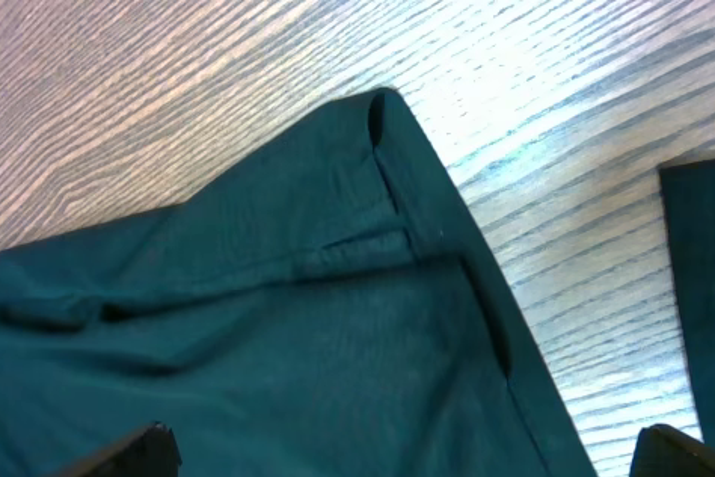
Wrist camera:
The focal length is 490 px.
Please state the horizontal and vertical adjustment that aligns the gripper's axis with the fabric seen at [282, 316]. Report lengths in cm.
left by 6.6 centimetres, down by 6.0 centimetres
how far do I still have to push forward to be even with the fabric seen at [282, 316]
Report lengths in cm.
about 15.5 centimetres
